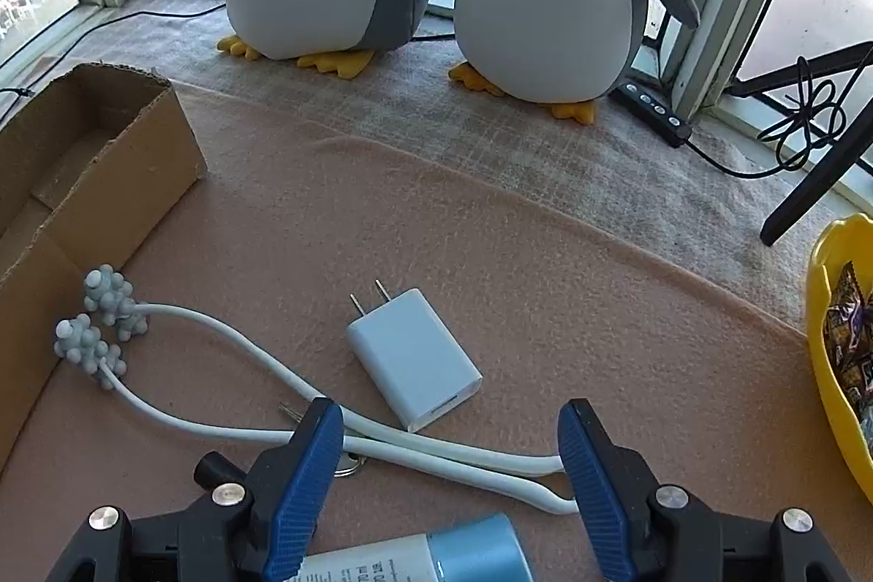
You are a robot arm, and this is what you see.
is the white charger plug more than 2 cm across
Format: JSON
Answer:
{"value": true}
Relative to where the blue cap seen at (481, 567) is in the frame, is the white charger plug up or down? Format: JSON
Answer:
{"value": "up"}
